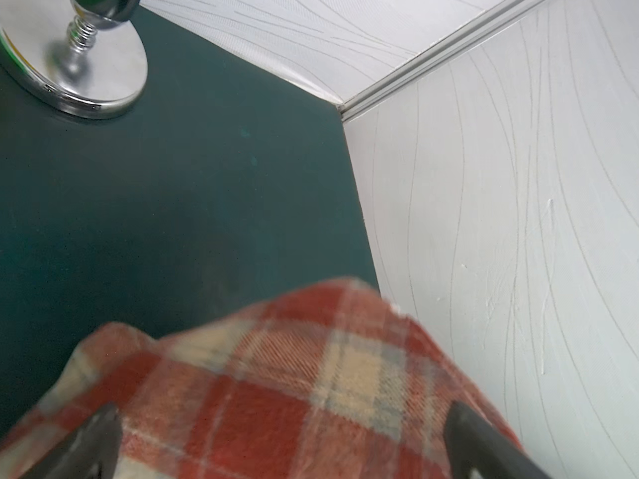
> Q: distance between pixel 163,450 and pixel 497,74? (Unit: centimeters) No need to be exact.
Around 71 centimeters.
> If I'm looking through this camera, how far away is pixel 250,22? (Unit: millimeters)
Pixel 250,22 sits about 496 millimeters away.
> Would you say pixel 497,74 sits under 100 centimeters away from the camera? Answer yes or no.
yes
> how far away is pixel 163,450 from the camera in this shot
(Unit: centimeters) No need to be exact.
16 centimeters, roughly.
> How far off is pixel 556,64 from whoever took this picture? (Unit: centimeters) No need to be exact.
I'd say 58 centimeters.
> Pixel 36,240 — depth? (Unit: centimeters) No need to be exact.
About 26 centimeters.
